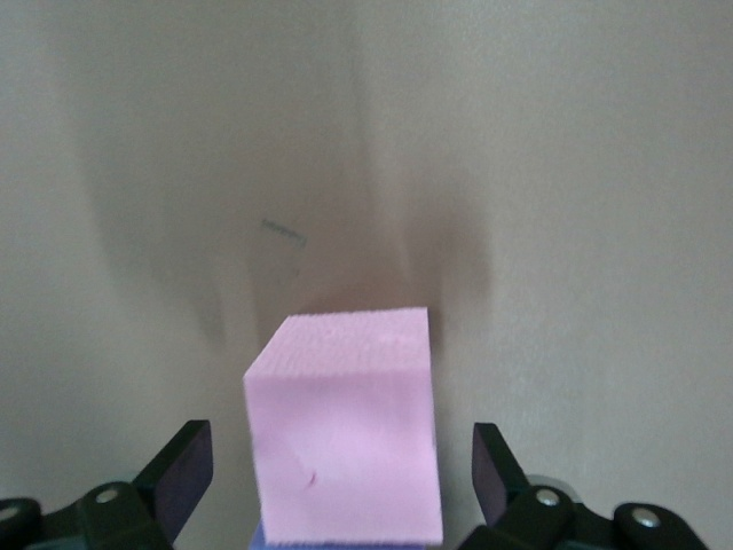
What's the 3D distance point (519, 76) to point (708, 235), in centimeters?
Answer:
Approximately 9.4 cm.
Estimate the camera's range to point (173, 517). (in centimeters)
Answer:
Approximately 12.2 cm.
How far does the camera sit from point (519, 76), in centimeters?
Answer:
Approximately 15.9 cm.
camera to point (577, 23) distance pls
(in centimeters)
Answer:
Approximately 15.4 cm.
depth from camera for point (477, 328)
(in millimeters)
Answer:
Approximately 184 mm.
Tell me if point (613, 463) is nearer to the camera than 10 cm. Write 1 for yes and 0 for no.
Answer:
0
